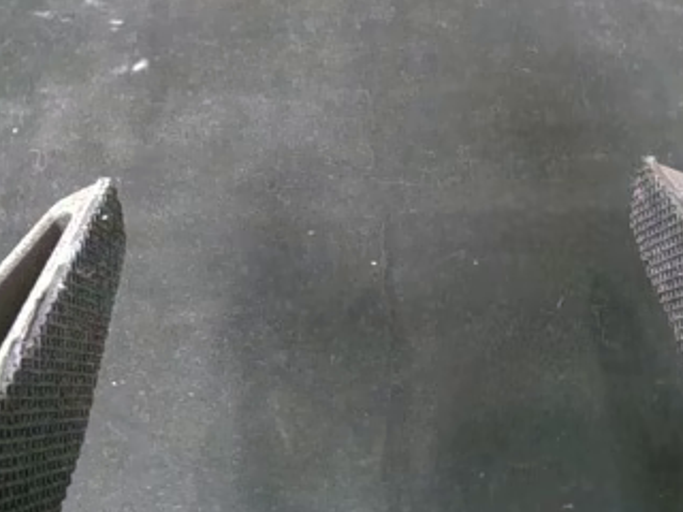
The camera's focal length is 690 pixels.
What's the camera's distance to the spot at 453,481? Answer in centimetres. Answer: About 18.3 cm from the camera.
Which one's further back, the spot at 400,167 or the spot at 56,355? Answer: the spot at 400,167
i need the depth for the spot at 321,263
Answer in centimetres. Answer: Estimated at 19.9 cm.
What's the distance to the spot at 208,278 from the camera position? Answer in centimetres. Answer: 19.9 cm or so.
